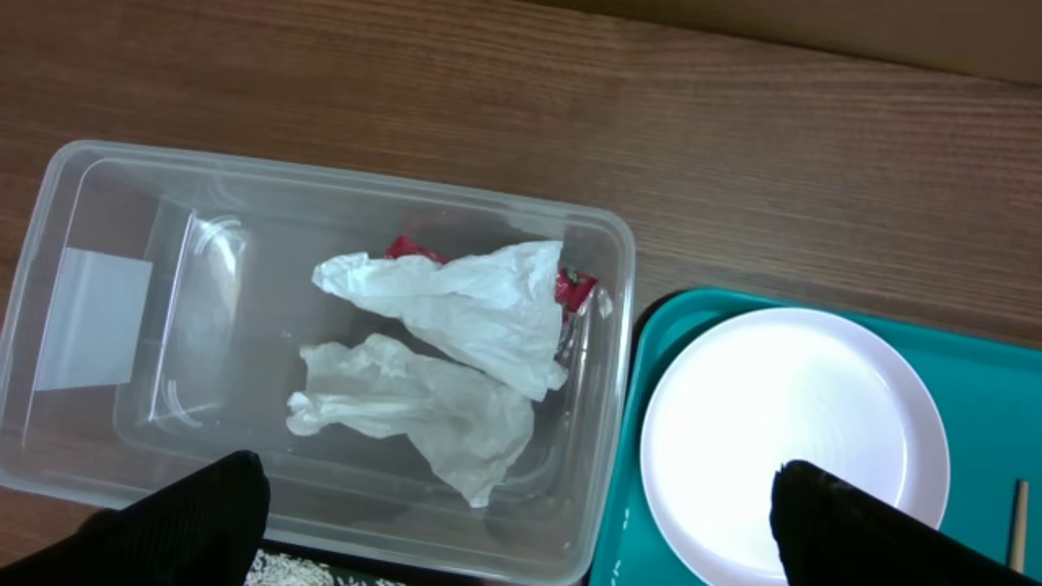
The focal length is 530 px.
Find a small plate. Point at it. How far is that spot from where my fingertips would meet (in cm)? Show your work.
Where the fingertips would meet: at (517, 481), depth: about 9.5 cm
Small plate: at (787, 388), depth: about 34.3 cm
Ahead = object depth - fingertip depth = 34.3 - 9.5 = 24.8 cm
Right of the fingertips: about 17.3 cm
Down from the fingertips: about 2.7 cm
Straight-line distance = sqrt(ahead^2 + right^2 + down^2) = sqrt(24.8^2 + 17.3^2 + 2.7^2) = 30.4 cm
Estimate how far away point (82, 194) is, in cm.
29.9
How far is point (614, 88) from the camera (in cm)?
37.5
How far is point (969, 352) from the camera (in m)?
0.341
